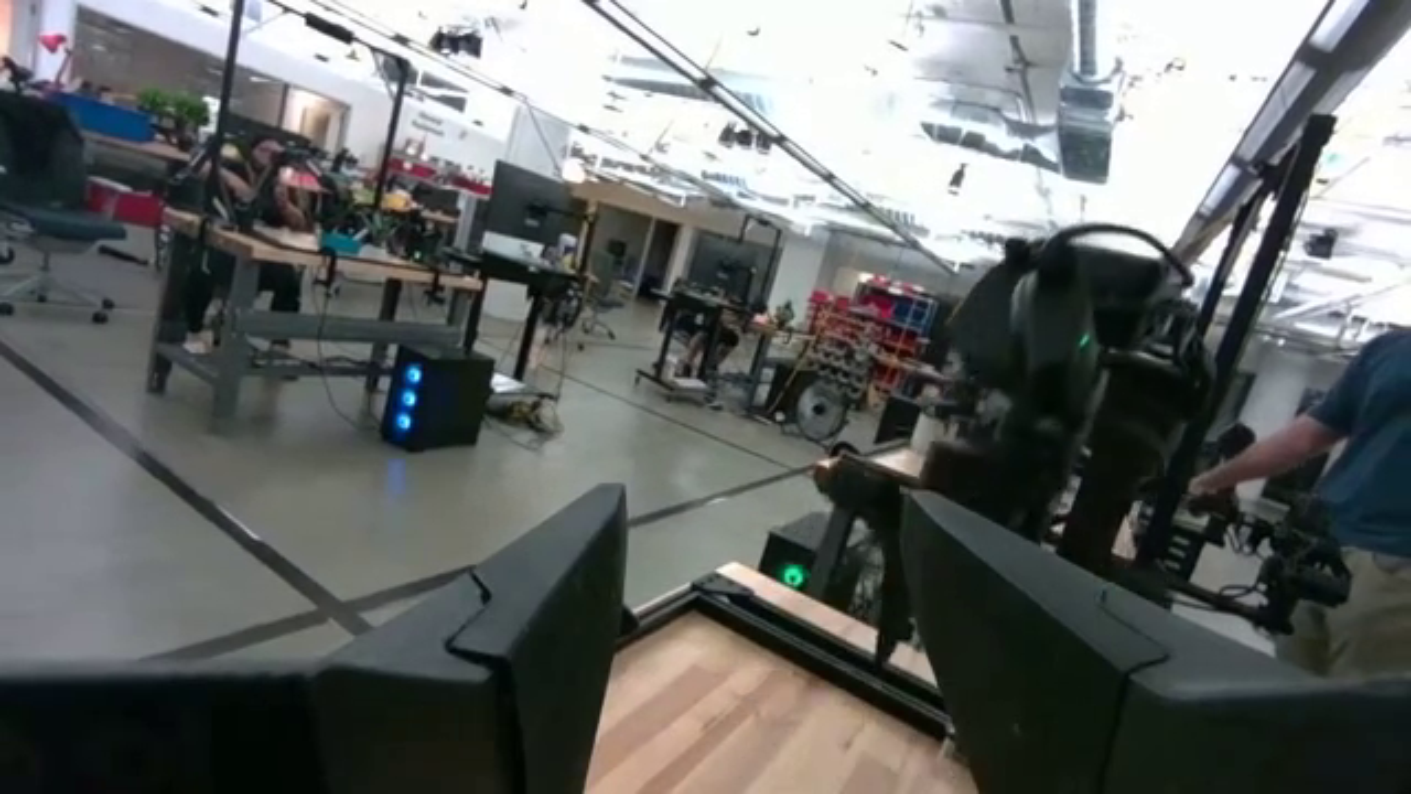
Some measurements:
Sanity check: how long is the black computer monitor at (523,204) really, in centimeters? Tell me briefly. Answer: Probably 61.6cm.
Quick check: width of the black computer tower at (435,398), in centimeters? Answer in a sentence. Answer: I'd estimate 46.7cm.
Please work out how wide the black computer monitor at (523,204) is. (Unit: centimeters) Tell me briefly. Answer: About 42.2cm.
